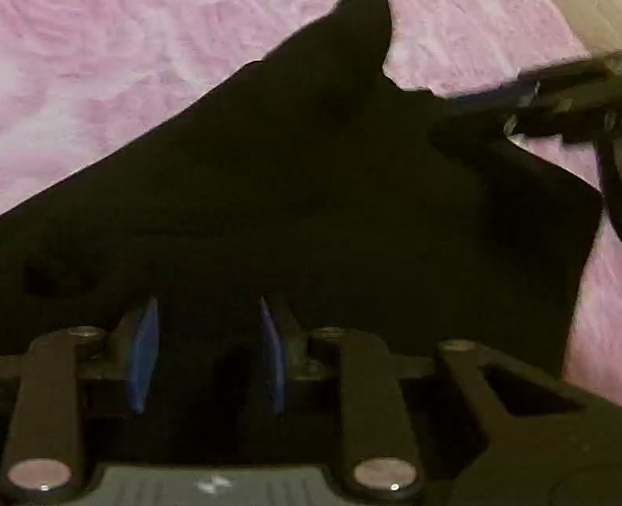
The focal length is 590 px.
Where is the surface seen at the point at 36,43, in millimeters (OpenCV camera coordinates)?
(-130, -98, 249)

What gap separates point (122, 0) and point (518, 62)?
0.505m

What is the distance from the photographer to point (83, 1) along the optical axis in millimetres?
278

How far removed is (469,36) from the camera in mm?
579

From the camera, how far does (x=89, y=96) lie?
25.9 centimetres

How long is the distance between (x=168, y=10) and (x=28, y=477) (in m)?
0.310

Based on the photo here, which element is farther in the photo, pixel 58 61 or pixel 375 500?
pixel 58 61

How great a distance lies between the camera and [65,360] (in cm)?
8.8

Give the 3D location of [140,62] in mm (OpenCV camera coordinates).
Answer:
(-87, -98, 287)

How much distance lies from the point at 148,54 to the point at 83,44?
1.46 inches

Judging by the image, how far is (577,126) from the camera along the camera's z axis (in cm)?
26.7

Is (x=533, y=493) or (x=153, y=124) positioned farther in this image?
(x=153, y=124)

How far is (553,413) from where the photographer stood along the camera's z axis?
0.082 metres

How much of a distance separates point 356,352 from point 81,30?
0.247 m

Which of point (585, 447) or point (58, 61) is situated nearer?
point (585, 447)

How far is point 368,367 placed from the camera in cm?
9.3

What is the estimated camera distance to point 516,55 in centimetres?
65.1
